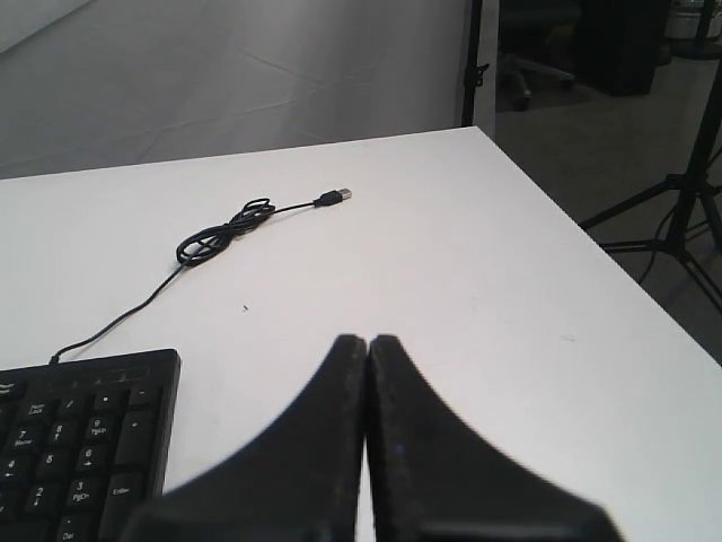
how far r the fingers from the keyboard located at (84,424)
=> 0.222 m
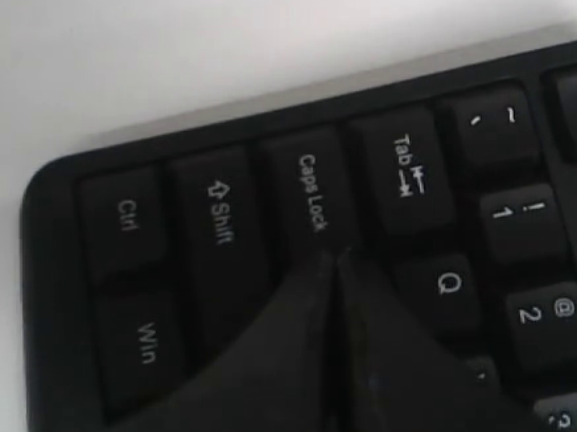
how far r the fingers from the keyboard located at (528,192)
=> 0.046 m
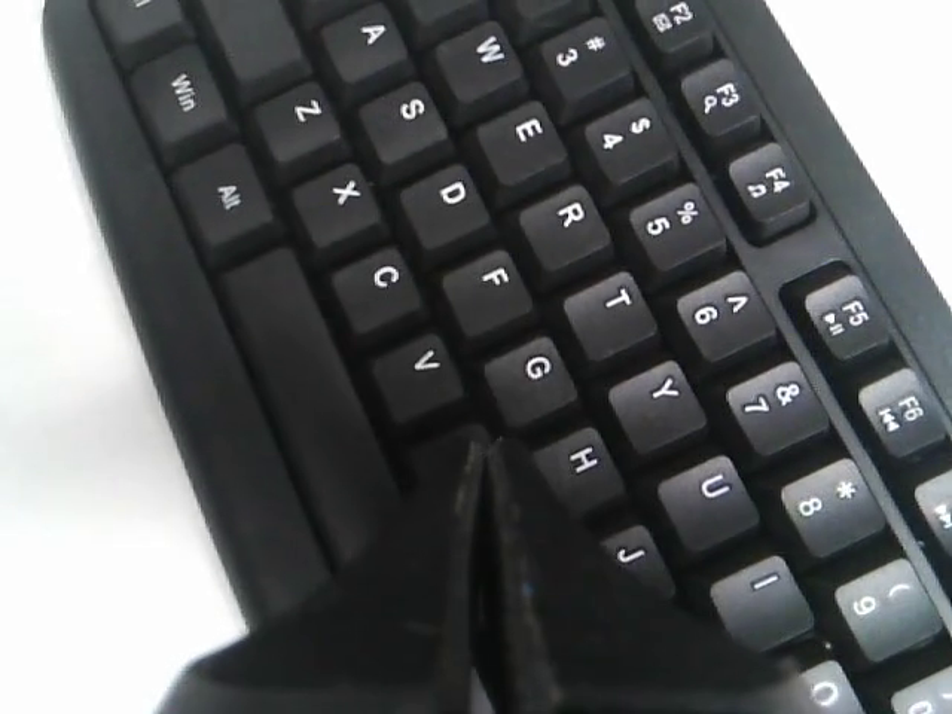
how far r the fingers from the keyboard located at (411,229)
=> 0.060 m
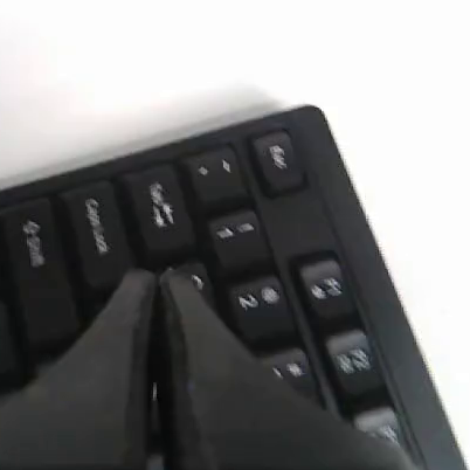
how far r the fingers from the keyboard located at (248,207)
=> 0.063 m
